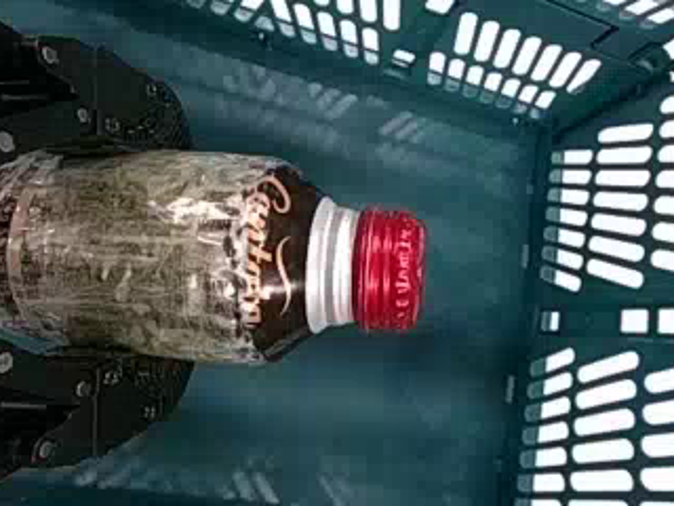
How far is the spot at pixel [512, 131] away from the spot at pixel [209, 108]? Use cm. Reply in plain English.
In the real scene, the spot at pixel [512, 131] and the spot at pixel [209, 108] are separated by 21.0 centimetres, point to point.
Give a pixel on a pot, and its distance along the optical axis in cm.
I can't find the pot in this picture.
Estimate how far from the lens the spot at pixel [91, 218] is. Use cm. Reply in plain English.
The z-distance from the camera to the spot at pixel [91, 218] is 14.8 centimetres.
